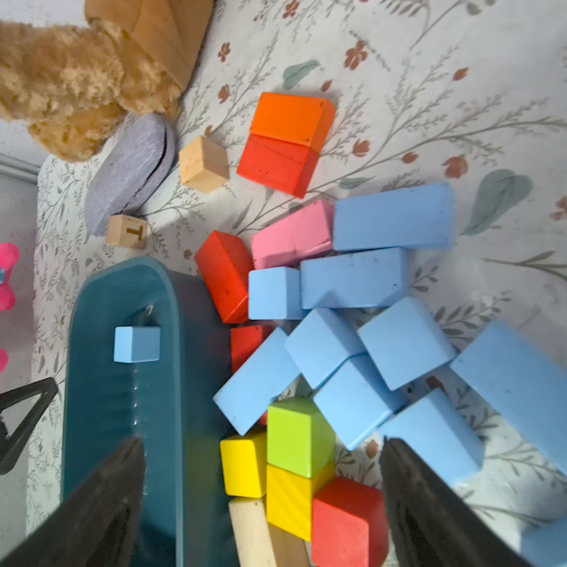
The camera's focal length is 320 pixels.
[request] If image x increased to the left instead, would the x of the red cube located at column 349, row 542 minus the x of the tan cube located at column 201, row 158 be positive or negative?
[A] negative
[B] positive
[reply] [A]
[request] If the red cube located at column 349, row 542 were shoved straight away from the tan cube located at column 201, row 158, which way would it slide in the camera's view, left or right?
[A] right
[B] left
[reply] [A]
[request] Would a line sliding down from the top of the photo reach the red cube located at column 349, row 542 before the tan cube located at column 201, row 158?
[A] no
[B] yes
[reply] [A]
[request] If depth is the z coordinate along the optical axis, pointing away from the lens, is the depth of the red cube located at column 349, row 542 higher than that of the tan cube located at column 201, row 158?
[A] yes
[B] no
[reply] [B]
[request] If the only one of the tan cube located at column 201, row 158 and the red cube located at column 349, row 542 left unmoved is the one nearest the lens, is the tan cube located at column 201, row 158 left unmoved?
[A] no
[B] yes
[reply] [A]
